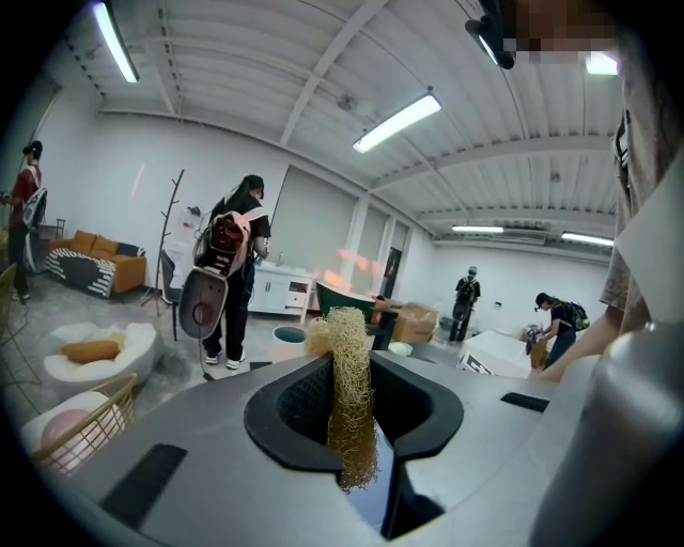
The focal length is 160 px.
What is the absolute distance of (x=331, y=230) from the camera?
10.407 feet

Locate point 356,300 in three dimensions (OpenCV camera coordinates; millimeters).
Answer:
(150, 472, 2722)

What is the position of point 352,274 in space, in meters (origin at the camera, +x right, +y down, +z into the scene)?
(0.098, 0.019, 3.486)

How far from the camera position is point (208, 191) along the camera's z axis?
1.811 m

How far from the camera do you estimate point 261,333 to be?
179.0cm

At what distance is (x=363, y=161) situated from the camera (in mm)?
2536

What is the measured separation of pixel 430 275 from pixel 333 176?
13.447ft

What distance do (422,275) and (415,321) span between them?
2.601 m

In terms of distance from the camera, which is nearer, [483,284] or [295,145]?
[295,145]

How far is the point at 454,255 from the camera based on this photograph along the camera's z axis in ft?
14.446

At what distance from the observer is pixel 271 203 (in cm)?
243.0

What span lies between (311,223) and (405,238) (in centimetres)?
273.1

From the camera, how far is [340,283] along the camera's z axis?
11.102ft

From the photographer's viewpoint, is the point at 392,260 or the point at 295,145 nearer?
the point at 295,145

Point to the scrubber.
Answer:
(347, 374)

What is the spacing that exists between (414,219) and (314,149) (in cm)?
290.4

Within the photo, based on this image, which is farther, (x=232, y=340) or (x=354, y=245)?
(x=354, y=245)

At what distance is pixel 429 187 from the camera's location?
274.8 cm
